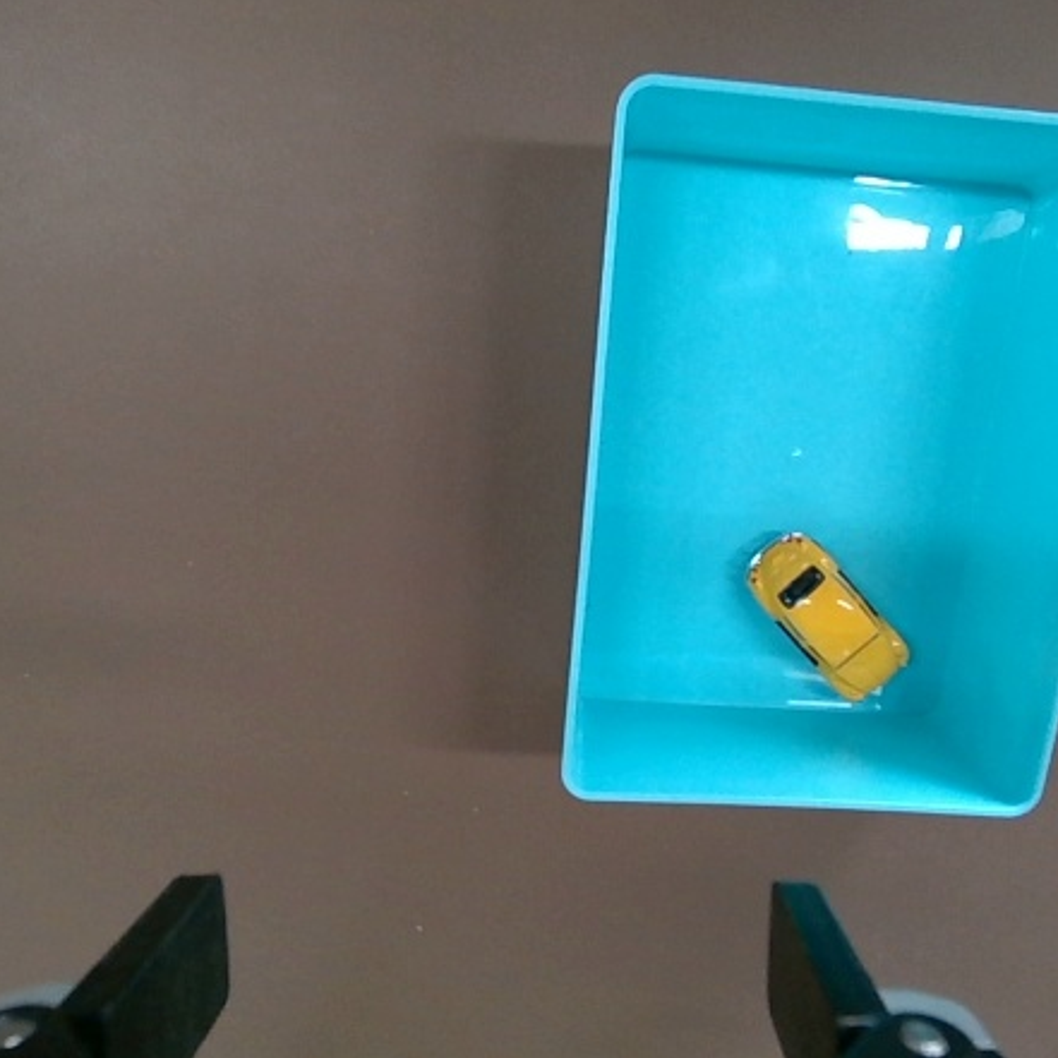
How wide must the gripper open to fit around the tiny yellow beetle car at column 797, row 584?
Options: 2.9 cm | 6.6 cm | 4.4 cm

4.4 cm

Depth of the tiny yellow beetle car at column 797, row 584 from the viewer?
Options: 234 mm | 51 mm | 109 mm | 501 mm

501 mm

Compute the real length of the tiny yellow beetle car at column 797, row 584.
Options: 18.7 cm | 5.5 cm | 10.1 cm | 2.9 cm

10.1 cm

